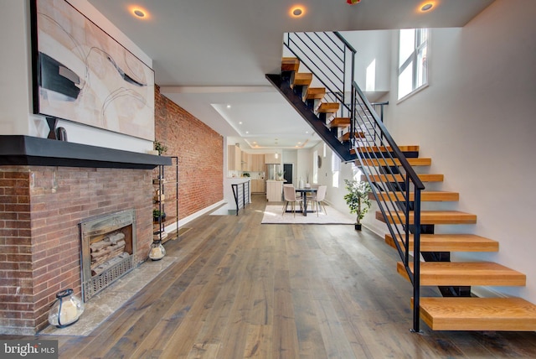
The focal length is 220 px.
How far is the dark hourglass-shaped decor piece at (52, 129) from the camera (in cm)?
164.5
